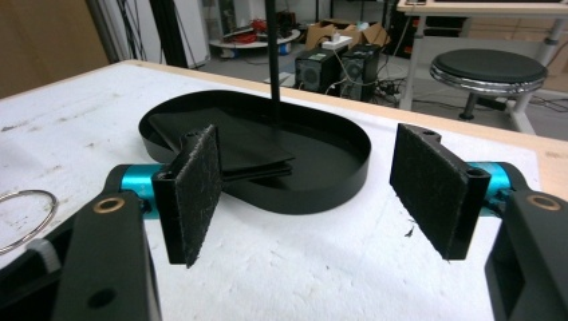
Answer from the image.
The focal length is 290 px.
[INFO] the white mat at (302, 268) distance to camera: 22.1 cm
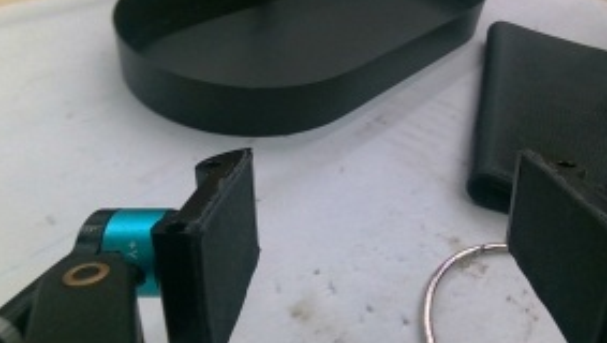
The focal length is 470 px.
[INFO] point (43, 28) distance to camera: 30.9 cm
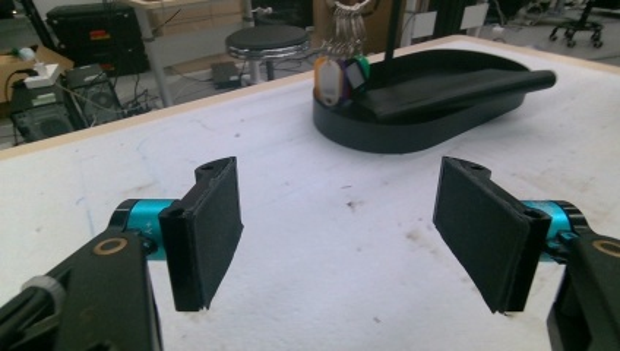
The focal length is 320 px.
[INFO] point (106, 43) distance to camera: 217.5 cm
